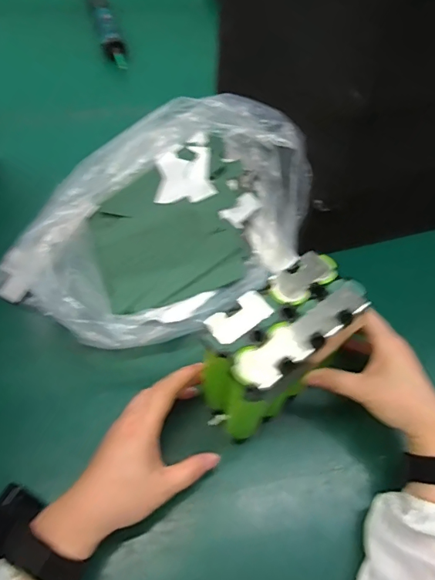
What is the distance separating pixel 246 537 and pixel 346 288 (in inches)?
9.65

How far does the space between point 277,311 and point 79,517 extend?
0.22 metres

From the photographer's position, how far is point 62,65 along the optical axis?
34.08 inches

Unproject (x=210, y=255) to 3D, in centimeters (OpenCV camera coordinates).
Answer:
(-0.9, -4.3, 55.8)

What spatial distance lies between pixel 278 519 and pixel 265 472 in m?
0.04

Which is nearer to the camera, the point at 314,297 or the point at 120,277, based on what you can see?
the point at 314,297

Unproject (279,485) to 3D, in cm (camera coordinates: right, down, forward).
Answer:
(6.1, 18.9, 46.4)

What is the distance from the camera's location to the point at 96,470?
0.39m

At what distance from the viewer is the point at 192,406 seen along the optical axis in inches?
18.99

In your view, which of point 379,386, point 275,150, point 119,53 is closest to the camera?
point 379,386

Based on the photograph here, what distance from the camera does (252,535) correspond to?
43.8 centimetres

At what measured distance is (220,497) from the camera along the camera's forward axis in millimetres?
455

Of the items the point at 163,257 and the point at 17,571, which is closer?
the point at 17,571

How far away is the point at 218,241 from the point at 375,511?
32.4cm

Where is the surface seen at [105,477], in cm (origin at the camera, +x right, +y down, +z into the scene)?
(-9.0, 14.9, 38.4)

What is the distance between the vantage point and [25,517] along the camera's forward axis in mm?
394

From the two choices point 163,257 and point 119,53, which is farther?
point 119,53

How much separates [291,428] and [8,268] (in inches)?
14.54

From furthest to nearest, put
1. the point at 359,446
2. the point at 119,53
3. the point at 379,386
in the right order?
the point at 119,53 > the point at 359,446 > the point at 379,386

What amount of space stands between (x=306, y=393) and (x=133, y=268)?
0.24m

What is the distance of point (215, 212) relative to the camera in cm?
57.5

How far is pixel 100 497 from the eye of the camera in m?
0.38

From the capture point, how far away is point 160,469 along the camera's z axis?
0.40 m
